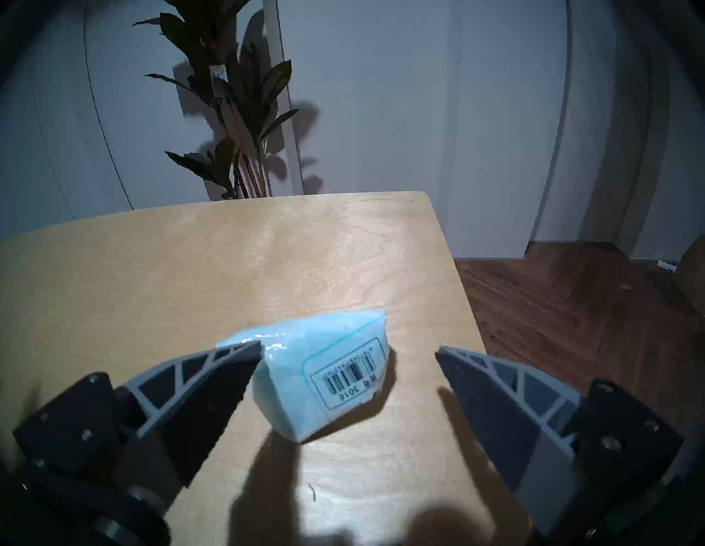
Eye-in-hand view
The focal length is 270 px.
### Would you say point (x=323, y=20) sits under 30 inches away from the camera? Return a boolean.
False

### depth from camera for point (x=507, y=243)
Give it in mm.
1431

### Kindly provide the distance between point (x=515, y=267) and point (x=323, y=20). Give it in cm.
157.2

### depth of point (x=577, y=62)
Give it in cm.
98.7

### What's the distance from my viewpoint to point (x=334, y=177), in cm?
150.9

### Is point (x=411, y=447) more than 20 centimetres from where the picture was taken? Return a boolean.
False

